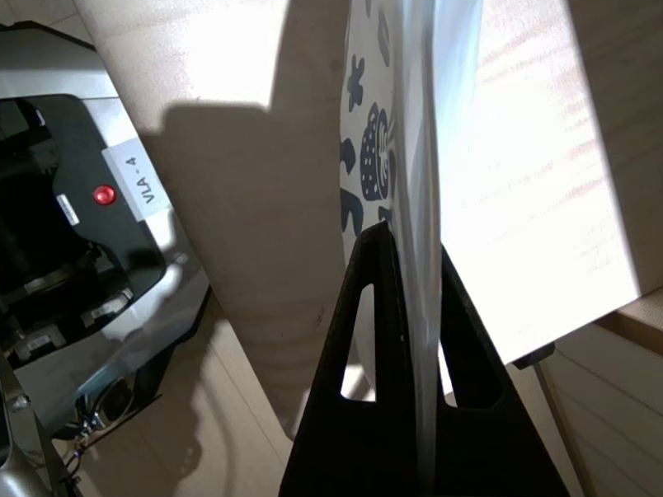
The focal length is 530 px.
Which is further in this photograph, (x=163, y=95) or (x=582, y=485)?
(x=582, y=485)

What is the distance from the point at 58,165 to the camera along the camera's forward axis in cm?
69.9

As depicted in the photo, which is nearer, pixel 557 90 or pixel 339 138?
pixel 339 138

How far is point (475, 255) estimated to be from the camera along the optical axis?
10.38 inches

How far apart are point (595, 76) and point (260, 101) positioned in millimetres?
165

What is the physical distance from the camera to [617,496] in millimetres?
1056

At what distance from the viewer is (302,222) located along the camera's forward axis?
0.804 feet

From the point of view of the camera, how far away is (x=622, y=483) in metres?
1.000

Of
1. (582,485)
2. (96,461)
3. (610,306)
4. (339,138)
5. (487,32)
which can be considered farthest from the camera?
(582,485)

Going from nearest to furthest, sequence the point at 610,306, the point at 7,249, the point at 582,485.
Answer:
the point at 610,306 < the point at 7,249 < the point at 582,485

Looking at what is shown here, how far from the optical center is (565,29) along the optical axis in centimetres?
25.2

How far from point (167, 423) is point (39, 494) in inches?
29.36

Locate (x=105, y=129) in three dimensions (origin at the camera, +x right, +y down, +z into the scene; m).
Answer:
(-0.296, -0.154, 0.700)

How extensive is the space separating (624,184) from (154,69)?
0.236 m

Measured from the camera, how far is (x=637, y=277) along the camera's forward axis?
0.284 m

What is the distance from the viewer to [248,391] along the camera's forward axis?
3.505 feet

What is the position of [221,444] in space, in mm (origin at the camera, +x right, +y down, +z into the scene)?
(-228, 400, 1078)

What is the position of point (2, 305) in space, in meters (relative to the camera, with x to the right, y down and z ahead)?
(-0.272, 0.047, 0.441)

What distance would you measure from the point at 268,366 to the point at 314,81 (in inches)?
5.43

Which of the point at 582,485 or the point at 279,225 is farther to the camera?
the point at 582,485

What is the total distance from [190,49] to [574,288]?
221 mm

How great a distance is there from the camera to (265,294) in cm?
25.1

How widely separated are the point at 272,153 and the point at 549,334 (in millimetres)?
173
